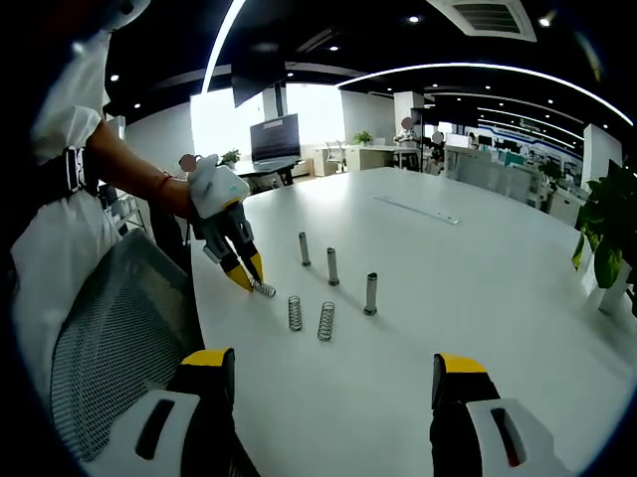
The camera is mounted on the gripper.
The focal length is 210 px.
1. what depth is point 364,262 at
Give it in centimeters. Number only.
35.6
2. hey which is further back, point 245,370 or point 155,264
point 155,264
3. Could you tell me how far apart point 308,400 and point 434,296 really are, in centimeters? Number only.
21.4
